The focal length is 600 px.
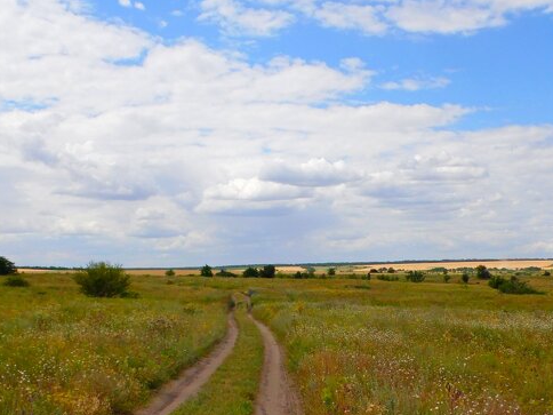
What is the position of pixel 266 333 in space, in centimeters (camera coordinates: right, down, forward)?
(-57, 698, 3189)

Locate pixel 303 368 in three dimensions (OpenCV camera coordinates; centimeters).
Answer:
(73, 455, 1626)

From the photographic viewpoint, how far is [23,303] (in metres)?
38.4

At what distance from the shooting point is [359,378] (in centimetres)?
1256

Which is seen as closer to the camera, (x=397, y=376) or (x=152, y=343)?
(x=397, y=376)

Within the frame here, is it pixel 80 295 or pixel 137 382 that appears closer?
pixel 137 382

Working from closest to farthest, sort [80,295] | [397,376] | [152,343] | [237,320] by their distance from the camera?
[397,376] < [152,343] < [237,320] < [80,295]

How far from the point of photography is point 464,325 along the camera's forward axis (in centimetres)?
2464

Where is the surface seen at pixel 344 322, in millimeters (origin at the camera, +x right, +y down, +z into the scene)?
(3077, 5416, 27021)

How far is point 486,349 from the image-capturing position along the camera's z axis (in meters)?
19.5

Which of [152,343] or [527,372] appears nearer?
[527,372]

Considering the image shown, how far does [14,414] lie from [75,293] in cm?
5390

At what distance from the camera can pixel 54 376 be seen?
482 inches

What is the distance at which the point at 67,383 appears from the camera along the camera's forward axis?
39.2ft

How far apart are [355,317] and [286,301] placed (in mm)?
26294

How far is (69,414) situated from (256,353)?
41.6ft

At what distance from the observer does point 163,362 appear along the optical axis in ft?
55.3

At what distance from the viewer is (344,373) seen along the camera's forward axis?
13750mm

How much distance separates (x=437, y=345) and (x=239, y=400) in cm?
871

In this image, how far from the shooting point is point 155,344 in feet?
63.8

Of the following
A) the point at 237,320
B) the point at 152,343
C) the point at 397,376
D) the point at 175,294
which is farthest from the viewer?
the point at 175,294

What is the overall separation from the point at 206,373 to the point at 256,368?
5.69ft

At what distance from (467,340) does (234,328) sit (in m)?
16.2
